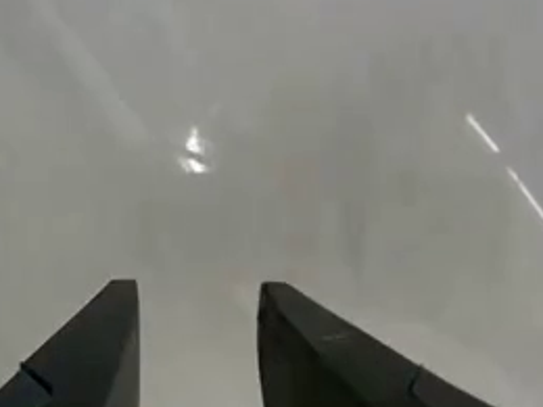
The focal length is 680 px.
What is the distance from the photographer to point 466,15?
19.5 centimetres

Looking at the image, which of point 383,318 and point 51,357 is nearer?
point 51,357

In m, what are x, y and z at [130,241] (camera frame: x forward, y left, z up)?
(0.205, 0.044, -0.012)

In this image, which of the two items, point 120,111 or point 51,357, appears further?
point 120,111

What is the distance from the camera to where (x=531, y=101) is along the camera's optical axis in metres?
0.196

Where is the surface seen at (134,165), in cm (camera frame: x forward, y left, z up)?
(20.3, 4.2, 1.1)

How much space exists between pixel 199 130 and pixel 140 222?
1.30 inches

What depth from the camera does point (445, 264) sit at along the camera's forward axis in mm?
201

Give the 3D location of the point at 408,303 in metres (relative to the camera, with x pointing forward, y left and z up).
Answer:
(0.202, -0.037, -0.028)

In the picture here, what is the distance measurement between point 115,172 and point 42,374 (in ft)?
0.452

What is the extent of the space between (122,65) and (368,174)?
0.258ft

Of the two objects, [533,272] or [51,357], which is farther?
[533,272]

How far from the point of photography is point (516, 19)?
19.4 cm

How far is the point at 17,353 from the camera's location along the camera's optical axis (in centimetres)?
21.1

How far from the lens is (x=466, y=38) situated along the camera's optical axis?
0.641 feet

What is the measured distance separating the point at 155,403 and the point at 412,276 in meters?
0.086

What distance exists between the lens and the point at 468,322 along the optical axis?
202 millimetres

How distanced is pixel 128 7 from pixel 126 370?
14.5cm

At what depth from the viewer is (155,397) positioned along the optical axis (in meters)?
0.209

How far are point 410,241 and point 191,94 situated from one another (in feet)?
0.246

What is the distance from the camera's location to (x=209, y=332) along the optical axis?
206 millimetres
